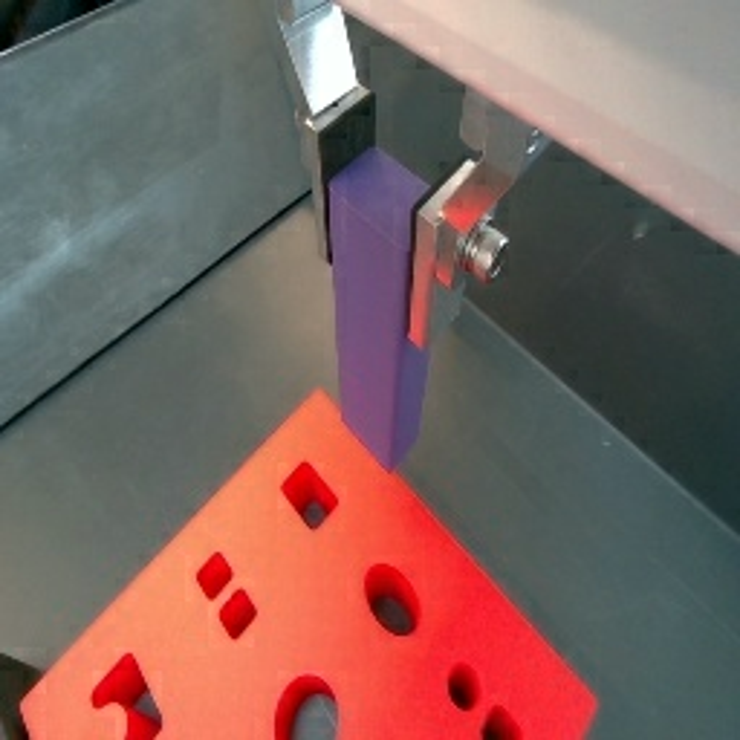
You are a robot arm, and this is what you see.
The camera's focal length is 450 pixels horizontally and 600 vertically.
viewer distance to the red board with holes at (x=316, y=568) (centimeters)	28.0
